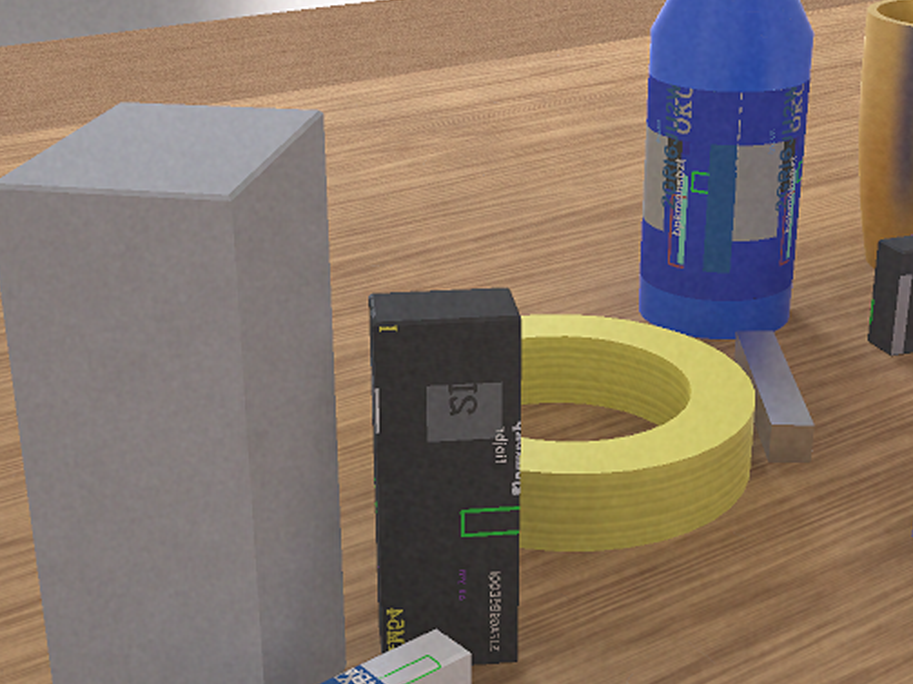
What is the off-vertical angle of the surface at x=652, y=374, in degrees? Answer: 0 degrees
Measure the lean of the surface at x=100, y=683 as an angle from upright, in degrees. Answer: 0 degrees
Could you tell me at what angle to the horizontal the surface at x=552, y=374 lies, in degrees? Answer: 90 degrees
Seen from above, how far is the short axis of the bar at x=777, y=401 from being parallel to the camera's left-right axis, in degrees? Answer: 2 degrees
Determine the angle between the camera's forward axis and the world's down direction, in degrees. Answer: 67 degrees
